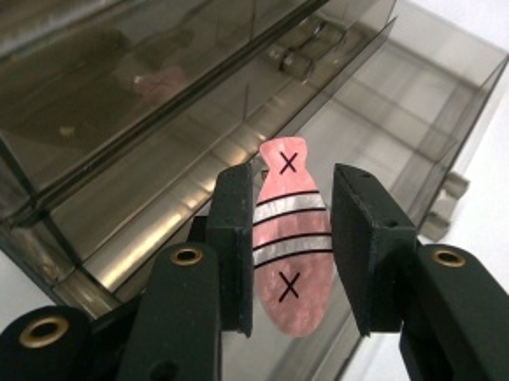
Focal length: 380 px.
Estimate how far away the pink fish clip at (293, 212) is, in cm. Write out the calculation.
True span ≈ 4.9 cm
Edges: (293, 137), (293, 334)
Span in the image = 334 - 137 = 197 px
Distance from the camera = focal length · true span / span in the image = 380 · 4.9 / 197 = 9.5 cm
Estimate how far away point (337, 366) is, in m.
0.130
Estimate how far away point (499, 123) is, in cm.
21.2
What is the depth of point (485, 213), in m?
0.176
